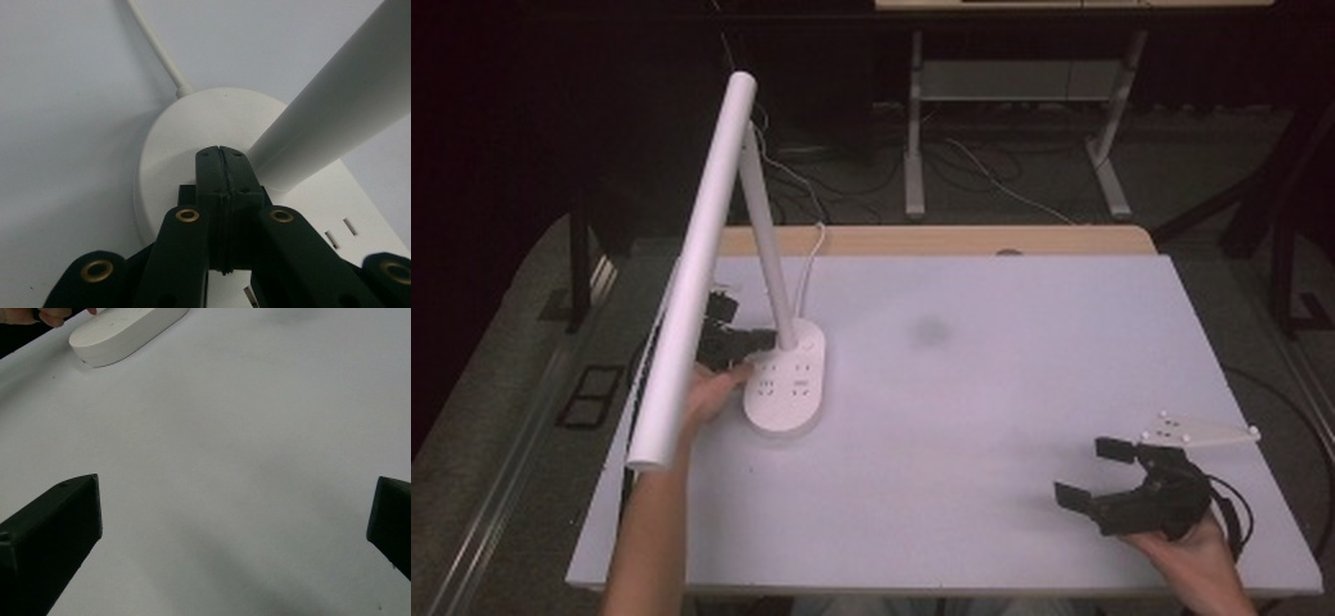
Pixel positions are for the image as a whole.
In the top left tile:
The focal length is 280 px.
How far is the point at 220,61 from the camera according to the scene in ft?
0.631

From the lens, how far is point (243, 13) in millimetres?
224

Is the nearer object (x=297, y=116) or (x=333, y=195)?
(x=297, y=116)

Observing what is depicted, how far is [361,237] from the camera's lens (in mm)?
123

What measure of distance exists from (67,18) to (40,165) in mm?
101

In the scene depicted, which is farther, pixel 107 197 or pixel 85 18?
pixel 85 18

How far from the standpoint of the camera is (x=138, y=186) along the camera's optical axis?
0.108m

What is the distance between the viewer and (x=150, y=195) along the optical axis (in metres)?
0.104

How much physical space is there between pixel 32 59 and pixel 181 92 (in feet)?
0.281

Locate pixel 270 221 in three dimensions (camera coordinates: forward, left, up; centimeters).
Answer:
(7.0, -1.6, -1.7)

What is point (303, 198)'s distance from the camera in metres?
0.123

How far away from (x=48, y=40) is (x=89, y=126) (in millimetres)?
63

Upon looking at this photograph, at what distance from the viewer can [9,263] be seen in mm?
107

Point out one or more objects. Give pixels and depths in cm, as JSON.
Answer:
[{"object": "stem", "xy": [344, 96], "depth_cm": 6.6}]

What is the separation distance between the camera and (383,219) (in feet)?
0.431

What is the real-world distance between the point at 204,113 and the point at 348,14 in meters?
0.229

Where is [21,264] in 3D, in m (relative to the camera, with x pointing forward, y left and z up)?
(0.108, 0.074, -0.045)
